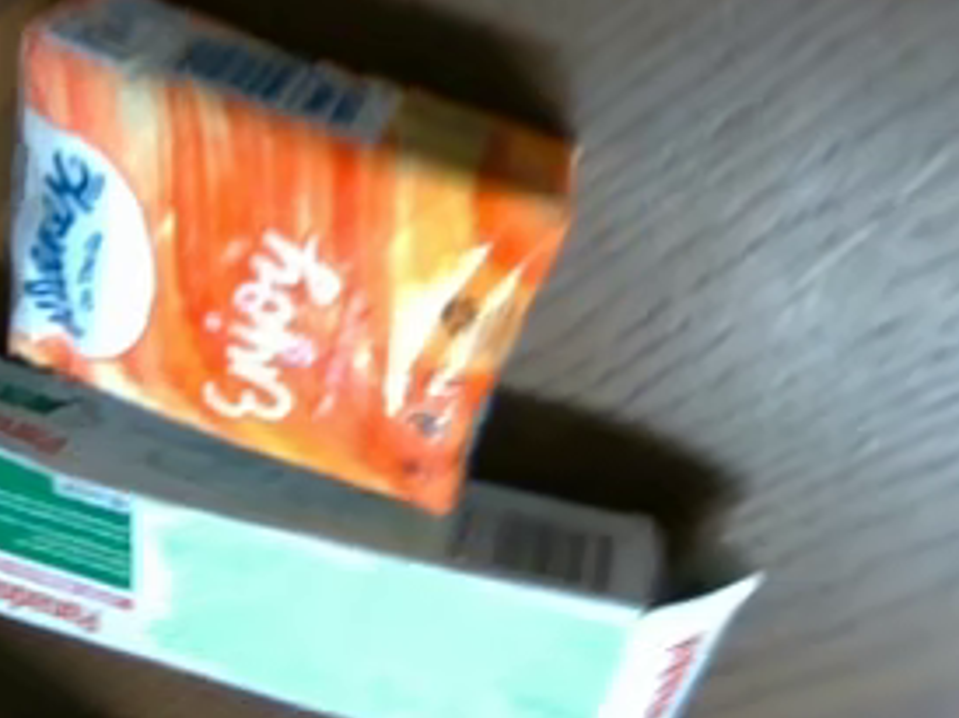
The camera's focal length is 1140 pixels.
[request] What would you say the width of the orange-red foil snack packet is? Roughly is fine.
[reply] About 7 centimeters
[request] What is the depth value of the orange-red foil snack packet? Roughly is fine.
[reply] About 15 centimeters
